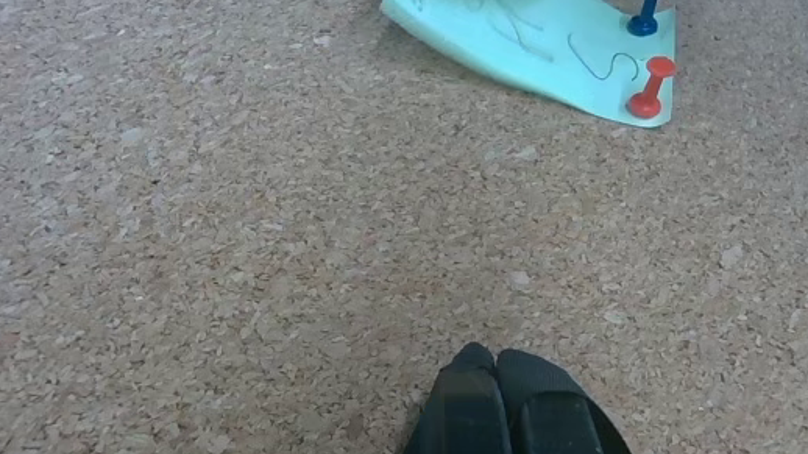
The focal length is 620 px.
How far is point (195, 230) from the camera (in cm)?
11.8
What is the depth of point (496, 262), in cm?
12.2
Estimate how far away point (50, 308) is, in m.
0.11
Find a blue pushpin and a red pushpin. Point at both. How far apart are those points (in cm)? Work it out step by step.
Blue pushpin: pixel (643, 25), depth ≈ 17.0 cm
Red pushpin: pixel (643, 105), depth ≈ 15.0 cm
Offset in the image plane ≈ 3.0 cm
Depth offset = 17.0 - 15.0 = 2.0 cm
Straight-line distance = √(offset in the image plane² + depth offset²) = √(3.0² + 2.0²) = 3.6 cm
